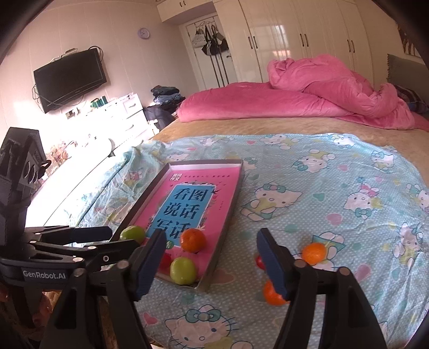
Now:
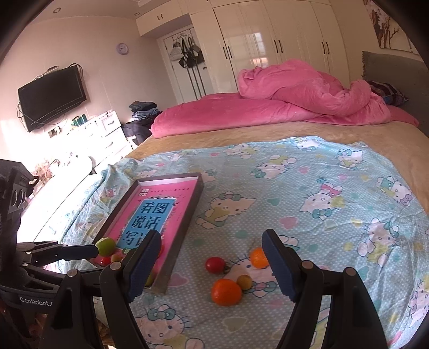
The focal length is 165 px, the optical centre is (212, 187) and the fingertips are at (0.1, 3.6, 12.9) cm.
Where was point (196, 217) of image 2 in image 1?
[241, 208]
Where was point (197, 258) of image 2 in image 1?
[245, 252]
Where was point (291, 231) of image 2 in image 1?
[337, 228]
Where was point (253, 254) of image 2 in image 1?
[307, 250]
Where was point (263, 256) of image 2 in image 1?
[317, 252]
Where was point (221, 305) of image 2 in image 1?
[272, 304]
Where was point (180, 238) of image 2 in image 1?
[225, 229]
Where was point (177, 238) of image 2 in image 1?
[223, 229]
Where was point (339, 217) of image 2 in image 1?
[377, 218]
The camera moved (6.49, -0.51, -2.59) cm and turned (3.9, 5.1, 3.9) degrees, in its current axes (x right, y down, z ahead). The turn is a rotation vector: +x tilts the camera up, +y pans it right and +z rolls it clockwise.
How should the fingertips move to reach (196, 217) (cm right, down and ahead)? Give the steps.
Match in image 1: (241, 208)
Lens distortion: small
Corrected for the turn = (241, 208) rotated by (-3.9, -5.1, -3.9) degrees = (228, 218)
Parallax in x = 228 − 196 = 32 px
Pixels from centre = 228 − 212 = 16 px
Depth = (focal length × move right − pixels from centre × move ahead) / parallax = (165 × 6.49 − 16 × (-2.59)) / 32 = (1070.85 − (-41.44)) / 32 = 1112.29 / 32 = 34.8 cm
Right of the camera = (x − centre x) × depth / focal length = (196 − 212) × 34.8 / 165 = -3.4 cm
Down from the camera = (y − centre y) × depth / focal length = (217 − 187) × 34.8 / 165 = 6.3 cm
Offset = (right, down, depth) − fingertips = (-3.4, 6.3, 34.8) − (0.1, 3.6, 12.9) = (-3.5, 2.7, 21.9) cm
If I closed now, would that point be between the fingertips? no
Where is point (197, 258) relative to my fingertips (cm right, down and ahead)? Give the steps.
Match in image 1: (245, 252)
Lens distortion: too large to triangulate
Estimated depth ≈ 27.1 cm
Right of the camera ≈ -2.7 cm
Down from the camera ≈ 12.3 cm
Offset = (right, down, depth) − fingertips = (-2.7, 12.3, 27.1) − (0.1, 3.6, 12.9) = (-2.8, 8.7, 14.2) cm
If I closed now, would that point be between the fingertips? no
